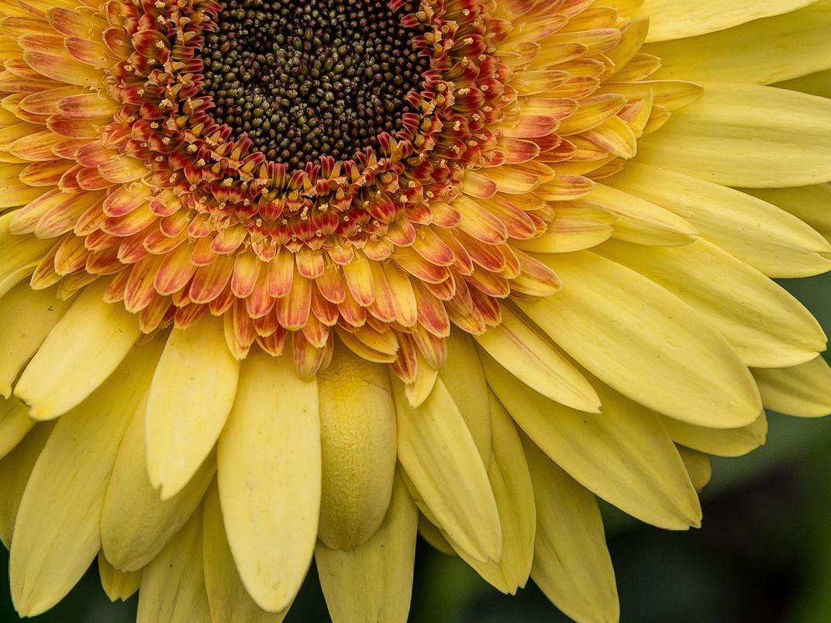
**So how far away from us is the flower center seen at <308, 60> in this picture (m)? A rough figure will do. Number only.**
0.21

